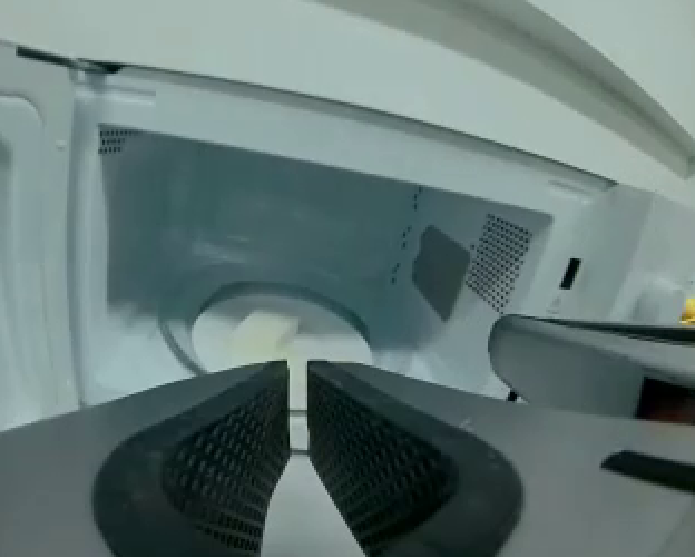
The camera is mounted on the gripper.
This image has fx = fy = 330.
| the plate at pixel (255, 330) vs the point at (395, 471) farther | The plate at pixel (255, 330) |
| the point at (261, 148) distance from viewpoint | 15.5 cm |
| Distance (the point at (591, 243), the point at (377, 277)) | 30.0 cm |
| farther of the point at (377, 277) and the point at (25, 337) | The point at (377, 277) |
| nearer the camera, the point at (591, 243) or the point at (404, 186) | The point at (591, 243) |
